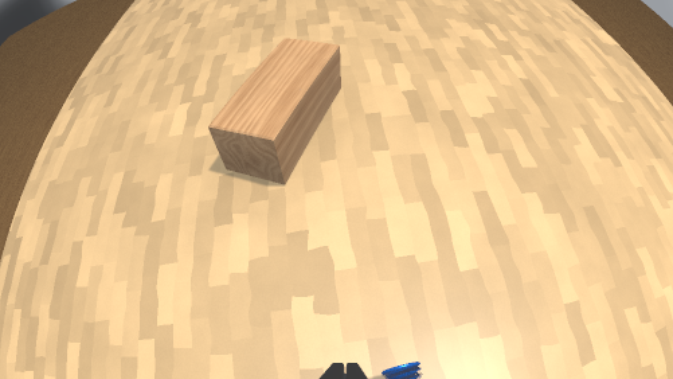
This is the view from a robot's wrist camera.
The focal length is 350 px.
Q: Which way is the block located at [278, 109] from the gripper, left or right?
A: Left.
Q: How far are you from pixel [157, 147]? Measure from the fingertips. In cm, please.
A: 21.0 cm.
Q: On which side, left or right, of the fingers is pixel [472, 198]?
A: Right.
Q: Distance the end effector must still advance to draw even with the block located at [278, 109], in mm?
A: 105 mm.
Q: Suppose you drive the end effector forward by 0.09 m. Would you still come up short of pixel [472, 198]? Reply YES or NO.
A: YES.
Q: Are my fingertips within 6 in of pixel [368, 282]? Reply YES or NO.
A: YES.
